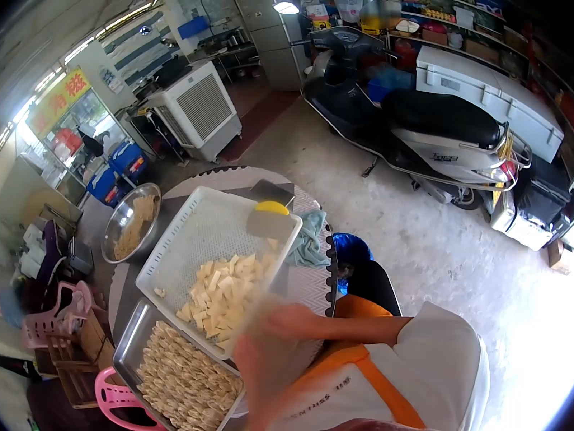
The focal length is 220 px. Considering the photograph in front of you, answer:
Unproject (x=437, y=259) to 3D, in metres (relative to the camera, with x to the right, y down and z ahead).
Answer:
(0.942, 0.258, 1.120)

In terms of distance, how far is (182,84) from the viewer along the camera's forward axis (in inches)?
55.75

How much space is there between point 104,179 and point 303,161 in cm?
193.1

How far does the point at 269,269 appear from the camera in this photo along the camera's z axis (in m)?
0.61

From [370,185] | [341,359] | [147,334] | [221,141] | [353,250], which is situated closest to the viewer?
[341,359]

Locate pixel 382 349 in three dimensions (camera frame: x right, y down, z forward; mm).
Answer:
(138, 186, 248)

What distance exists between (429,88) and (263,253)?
1.47 meters

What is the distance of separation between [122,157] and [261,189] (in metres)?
1.85

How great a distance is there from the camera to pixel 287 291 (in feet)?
1.90

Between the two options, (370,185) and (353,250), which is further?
(370,185)

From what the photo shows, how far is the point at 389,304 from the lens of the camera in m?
0.59

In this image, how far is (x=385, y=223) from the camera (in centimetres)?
136.7

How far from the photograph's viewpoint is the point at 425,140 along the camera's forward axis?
3.094 feet

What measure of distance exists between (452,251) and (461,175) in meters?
0.54

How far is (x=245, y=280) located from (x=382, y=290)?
1.450 feet

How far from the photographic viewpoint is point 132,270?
30.96 inches

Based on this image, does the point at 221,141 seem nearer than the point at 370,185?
No

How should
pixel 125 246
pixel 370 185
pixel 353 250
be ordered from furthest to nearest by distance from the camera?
pixel 370 185 → pixel 353 250 → pixel 125 246

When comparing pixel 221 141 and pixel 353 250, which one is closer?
pixel 353 250

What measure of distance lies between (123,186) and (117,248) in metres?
1.37

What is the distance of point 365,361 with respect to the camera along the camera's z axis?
0.781 ft

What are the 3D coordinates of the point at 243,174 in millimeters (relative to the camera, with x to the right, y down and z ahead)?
(-174, -166, 861)

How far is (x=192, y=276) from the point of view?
0.66 m
